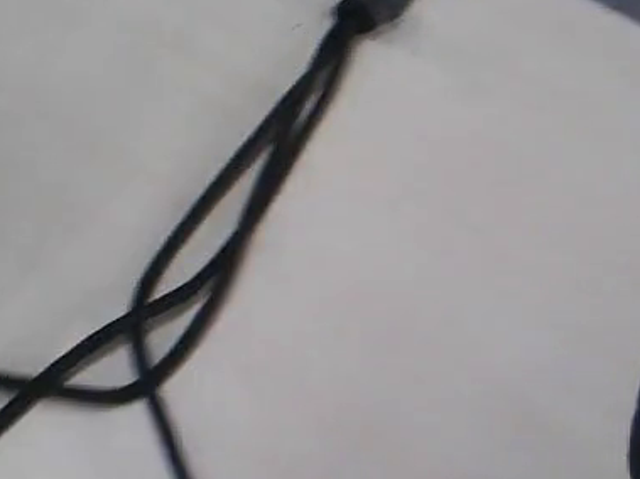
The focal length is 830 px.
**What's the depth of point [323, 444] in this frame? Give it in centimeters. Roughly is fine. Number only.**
34

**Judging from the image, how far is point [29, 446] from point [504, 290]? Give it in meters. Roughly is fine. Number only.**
0.22

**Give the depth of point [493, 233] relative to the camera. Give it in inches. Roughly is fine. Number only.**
16

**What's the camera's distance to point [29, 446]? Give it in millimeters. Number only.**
320

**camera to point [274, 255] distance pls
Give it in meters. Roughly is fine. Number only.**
0.39

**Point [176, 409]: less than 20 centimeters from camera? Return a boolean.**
false

